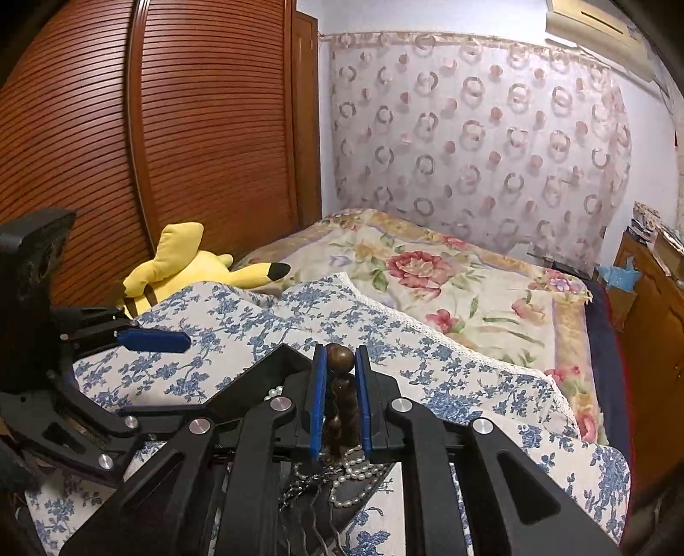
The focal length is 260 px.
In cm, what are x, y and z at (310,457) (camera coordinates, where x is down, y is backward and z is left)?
(4.9, -6.5, 0.9)

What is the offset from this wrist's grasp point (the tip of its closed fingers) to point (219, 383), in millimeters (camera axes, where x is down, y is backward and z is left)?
(63, -113, 128)

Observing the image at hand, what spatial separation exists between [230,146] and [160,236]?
0.426 m

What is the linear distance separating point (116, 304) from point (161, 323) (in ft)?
0.958

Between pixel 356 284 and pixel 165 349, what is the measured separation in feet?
2.431

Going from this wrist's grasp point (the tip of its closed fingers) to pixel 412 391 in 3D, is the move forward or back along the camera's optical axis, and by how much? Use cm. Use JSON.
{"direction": "forward", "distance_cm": 10.5}

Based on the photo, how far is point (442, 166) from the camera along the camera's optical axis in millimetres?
1609

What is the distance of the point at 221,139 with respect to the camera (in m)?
0.779

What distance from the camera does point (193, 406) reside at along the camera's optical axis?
0.128m

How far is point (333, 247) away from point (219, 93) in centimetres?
77.1

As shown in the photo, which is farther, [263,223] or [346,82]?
[346,82]

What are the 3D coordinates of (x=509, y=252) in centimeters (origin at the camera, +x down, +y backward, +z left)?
(-26.1, -163.3, -123.3)

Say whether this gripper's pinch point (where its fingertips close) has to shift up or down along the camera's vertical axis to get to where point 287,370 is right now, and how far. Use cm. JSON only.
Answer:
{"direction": "down", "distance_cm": 3.5}

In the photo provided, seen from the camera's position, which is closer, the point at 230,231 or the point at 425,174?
the point at 230,231

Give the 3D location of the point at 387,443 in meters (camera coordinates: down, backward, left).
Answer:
(0.045, -0.066, -0.014)

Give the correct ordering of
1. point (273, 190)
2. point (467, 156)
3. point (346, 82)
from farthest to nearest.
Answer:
point (346, 82)
point (467, 156)
point (273, 190)

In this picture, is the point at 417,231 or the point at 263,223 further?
the point at 417,231

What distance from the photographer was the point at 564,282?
845mm

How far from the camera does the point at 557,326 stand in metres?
0.659

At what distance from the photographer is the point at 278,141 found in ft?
3.334

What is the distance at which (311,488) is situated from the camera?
155mm

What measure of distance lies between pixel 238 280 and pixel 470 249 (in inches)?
38.28

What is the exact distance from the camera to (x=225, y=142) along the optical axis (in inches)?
31.46

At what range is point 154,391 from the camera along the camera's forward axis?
223 mm

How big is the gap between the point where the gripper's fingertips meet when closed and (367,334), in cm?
49.9

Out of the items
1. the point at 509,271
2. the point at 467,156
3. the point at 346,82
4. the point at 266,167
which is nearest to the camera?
the point at 509,271

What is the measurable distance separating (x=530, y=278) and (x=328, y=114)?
188.0 cm
